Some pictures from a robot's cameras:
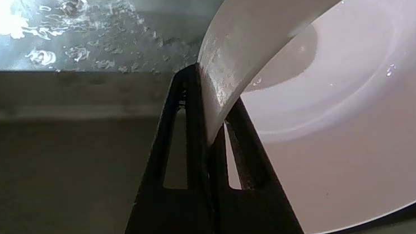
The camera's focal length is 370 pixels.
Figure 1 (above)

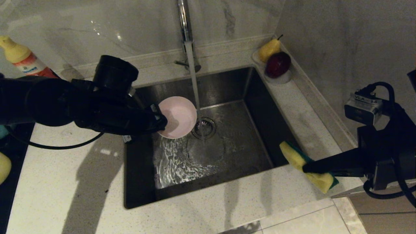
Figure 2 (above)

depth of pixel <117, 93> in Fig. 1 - 400 mm
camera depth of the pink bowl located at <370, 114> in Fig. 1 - 175 mm
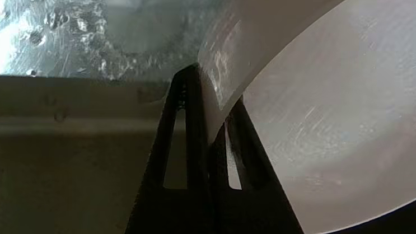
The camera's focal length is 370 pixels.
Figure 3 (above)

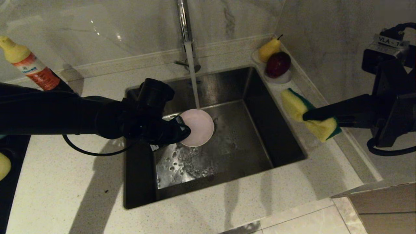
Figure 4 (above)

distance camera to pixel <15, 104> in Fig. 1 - 348 mm
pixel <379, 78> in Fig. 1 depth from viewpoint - 170 mm
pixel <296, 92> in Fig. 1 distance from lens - 171 mm
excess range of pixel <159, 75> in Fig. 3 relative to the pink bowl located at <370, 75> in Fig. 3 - 189 mm
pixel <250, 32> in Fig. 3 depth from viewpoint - 95 mm
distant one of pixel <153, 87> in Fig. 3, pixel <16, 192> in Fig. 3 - pixel <153, 87> in Fig. 3
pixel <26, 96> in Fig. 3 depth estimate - 297 mm
